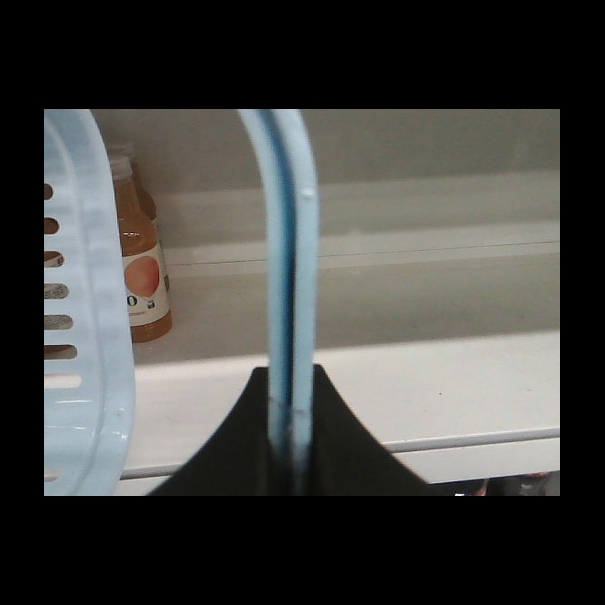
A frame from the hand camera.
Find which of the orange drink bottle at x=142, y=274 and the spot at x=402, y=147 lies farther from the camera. The spot at x=402, y=147
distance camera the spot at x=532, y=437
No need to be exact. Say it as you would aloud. Three hundred ninety-one millimetres
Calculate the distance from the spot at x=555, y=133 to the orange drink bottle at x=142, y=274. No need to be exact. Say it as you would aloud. Five hundred seventy-four millimetres
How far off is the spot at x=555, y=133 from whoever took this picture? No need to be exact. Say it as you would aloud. Six hundred eighteen millimetres
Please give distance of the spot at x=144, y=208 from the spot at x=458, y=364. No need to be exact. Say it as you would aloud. Three hundred seventy-six millimetres
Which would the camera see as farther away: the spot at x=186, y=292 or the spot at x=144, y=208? The spot at x=186, y=292
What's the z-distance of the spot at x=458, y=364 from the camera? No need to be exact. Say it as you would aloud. Four hundred sixty-three millimetres
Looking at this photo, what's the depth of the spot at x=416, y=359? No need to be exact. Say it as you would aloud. Four hundred seventy-one millimetres
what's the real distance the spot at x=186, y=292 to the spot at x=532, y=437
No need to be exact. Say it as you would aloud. Four hundred thirty-seven millimetres
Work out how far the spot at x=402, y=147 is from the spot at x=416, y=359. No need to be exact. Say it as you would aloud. Two hundred ninety-nine millimetres
